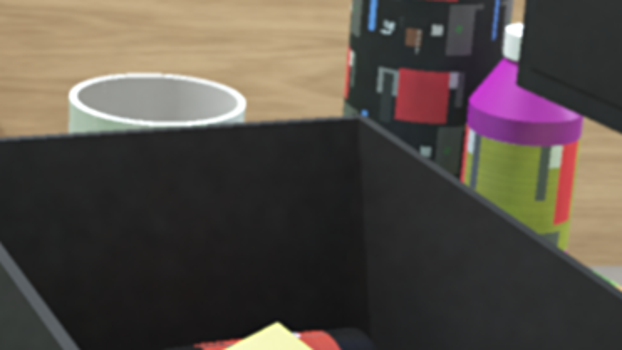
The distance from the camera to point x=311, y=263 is 0.82 m.
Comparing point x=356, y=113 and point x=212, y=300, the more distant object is point x=356, y=113.
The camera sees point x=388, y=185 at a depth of 0.79 m.
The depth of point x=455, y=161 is 0.99 m.
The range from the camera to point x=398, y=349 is 0.79 m.
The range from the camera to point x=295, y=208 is 0.81 m.
